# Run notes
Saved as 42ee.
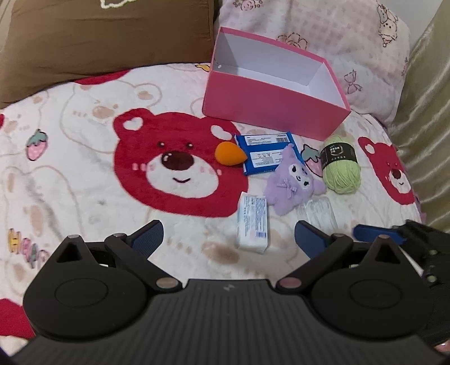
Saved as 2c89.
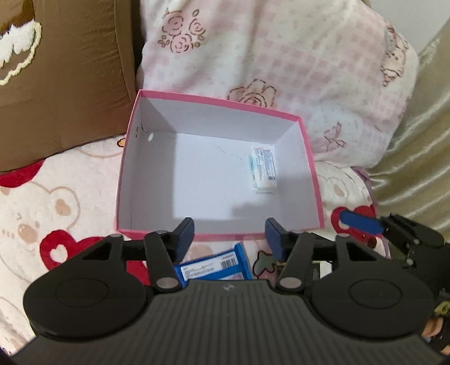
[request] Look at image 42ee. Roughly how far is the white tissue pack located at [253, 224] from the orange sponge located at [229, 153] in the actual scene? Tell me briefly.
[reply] About 12.6cm apart.
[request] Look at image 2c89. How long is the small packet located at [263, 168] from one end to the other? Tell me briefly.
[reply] 9.6cm or so.
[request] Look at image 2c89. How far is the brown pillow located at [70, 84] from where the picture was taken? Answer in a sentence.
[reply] It's about 23.4cm away.
